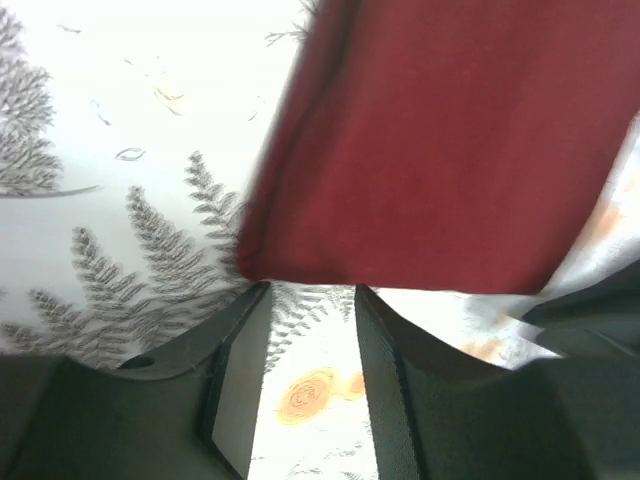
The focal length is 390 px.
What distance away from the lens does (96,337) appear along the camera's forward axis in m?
0.121

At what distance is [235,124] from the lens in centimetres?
11.6

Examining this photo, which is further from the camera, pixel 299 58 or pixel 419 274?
pixel 419 274

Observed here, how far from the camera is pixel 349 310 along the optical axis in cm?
18.8

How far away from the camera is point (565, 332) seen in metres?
0.222

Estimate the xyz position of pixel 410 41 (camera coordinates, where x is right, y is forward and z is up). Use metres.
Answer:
(0.033, 0.129, 0.067)

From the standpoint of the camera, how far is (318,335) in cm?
18.3

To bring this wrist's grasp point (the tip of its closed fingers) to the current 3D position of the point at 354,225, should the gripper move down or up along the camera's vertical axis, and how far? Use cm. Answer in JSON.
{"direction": "up", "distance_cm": 2.5}

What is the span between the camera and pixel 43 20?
83mm

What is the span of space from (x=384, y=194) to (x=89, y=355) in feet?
0.386

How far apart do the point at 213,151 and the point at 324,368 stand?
4.99 inches

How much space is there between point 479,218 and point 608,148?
124 millimetres

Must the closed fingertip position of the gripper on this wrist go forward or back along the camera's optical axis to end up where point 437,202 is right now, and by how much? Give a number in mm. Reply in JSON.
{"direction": "forward", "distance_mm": 26}

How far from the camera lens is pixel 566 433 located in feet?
0.099

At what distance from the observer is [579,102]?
0.669 feet

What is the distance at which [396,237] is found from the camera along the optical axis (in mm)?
170

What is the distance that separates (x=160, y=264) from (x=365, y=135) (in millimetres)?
81

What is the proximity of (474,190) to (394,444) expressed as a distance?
5.66 inches

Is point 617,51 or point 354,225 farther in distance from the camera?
point 617,51

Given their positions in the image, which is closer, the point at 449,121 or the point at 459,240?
the point at 449,121

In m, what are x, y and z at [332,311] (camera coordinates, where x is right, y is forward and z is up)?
(0.009, 0.181, -0.031)

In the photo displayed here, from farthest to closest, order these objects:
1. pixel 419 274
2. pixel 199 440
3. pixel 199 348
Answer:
pixel 419 274, pixel 199 348, pixel 199 440

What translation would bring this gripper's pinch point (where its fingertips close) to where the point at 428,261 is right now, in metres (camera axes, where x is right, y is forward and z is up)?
(0.058, 0.043, 0.009)

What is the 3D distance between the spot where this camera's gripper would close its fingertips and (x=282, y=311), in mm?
20

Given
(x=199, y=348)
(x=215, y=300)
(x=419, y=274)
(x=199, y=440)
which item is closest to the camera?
(x=199, y=440)

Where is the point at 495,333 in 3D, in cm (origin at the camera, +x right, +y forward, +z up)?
(14.5, 30.8, -7.1)

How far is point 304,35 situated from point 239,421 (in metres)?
0.108
